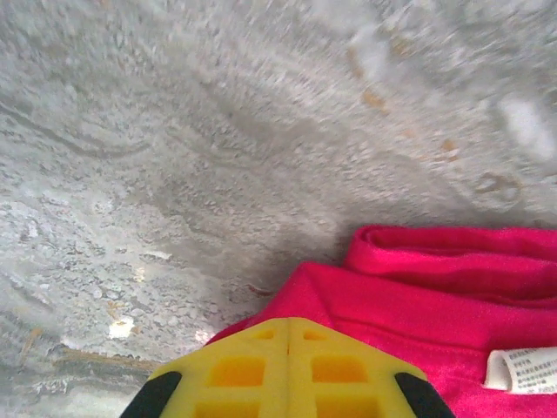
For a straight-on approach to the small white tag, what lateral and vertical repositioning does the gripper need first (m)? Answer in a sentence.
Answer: Move 0.078 m right and 0.025 m down to align with the small white tag.
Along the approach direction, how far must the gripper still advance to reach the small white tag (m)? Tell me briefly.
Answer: Around 0.010 m to go.
